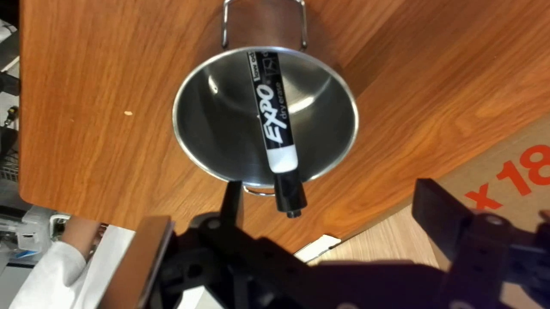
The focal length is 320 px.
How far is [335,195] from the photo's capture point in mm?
320

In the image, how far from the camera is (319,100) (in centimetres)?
22.1

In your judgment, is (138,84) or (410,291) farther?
(138,84)

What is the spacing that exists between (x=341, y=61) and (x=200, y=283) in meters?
0.164

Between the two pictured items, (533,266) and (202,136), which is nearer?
(533,266)

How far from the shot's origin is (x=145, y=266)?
0.088 m

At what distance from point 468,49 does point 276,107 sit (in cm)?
13.0

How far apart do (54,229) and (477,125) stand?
1.675 meters

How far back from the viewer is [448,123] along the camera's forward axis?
0.245m

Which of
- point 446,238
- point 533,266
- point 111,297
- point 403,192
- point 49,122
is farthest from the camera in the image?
point 403,192

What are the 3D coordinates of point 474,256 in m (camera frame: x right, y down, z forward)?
(0.054, 0.027, 0.086)

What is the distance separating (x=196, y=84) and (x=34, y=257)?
1.782m

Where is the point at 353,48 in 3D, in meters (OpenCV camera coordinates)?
(0.051, -0.069, 0.203)

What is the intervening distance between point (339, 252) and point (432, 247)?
0.405 ft

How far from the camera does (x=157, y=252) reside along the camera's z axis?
94 millimetres

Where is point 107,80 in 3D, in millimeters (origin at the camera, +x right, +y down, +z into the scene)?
(-120, -54, 226)

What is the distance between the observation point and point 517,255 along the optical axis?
4.04 inches

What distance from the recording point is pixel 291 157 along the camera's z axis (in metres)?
0.181

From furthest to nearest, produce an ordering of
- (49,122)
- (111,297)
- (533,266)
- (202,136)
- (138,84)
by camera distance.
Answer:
(49,122) → (138,84) → (202,136) → (533,266) → (111,297)

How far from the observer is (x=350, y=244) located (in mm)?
376

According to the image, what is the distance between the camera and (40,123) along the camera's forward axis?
258mm

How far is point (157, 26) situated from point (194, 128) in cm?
6.9

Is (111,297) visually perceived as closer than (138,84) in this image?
Yes
